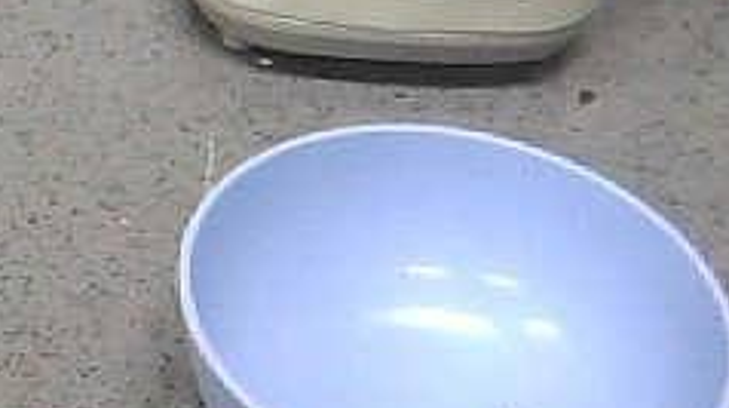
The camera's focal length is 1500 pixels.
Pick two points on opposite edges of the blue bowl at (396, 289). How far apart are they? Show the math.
True span ≈ 13.2 cm
Opposite edges: (199, 384), (720, 289)
Span in pixels = √((720 - 199)² + (384 - 289)²) = 530 px
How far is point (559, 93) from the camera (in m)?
0.528
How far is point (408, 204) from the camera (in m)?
0.418
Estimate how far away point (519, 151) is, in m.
0.407
